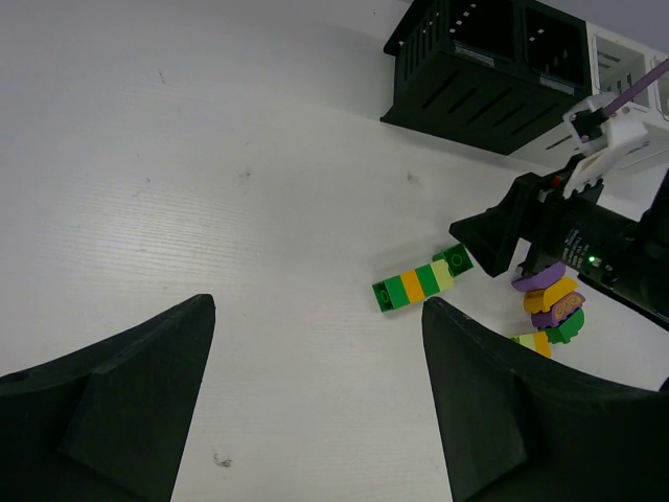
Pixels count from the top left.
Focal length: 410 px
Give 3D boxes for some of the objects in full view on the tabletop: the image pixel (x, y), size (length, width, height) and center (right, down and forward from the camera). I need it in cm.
green block: [391, 294], [3.0, 1.9, 3.0], [5.8, 4.6, 42.6] cm

